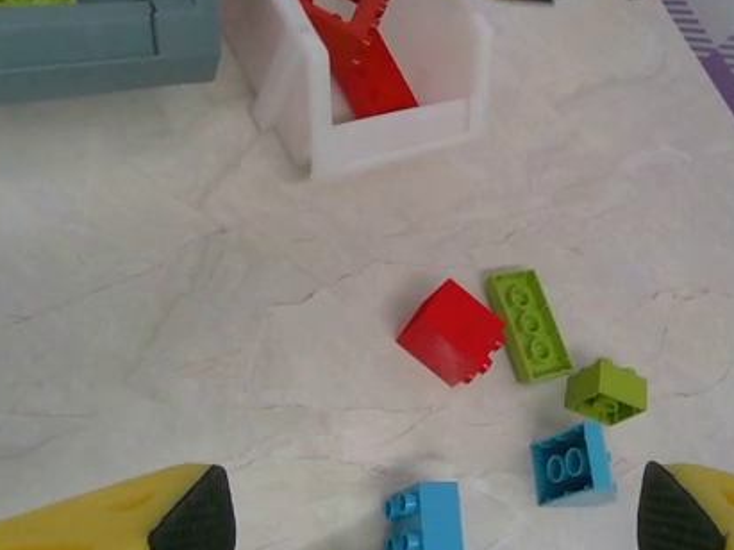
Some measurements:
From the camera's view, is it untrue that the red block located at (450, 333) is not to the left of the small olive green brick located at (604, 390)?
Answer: yes
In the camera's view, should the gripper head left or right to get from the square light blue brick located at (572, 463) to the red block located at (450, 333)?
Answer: left
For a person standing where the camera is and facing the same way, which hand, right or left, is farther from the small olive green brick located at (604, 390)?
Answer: left
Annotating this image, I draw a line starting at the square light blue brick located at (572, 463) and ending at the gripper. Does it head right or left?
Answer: left
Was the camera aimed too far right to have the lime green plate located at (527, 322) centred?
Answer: no
